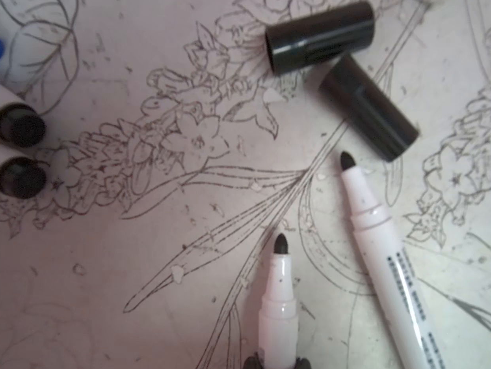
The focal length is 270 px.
Depth of the white pen at x=378, y=241 from the viewer?
A: 13.4 cm
B: 8.4 cm
B
How much distance separates the camera from the black pen cap at x=307, y=40?
A: 8.4 cm
B: 2.7 cm
C: 14.7 cm
D: 4.8 cm
A
What would a ruler say the black pen cap at x=307, y=40 is, lengthwise?
A: 6.5 cm
B: 1.0 cm
C: 1.9 cm
D: 3.5 cm
D
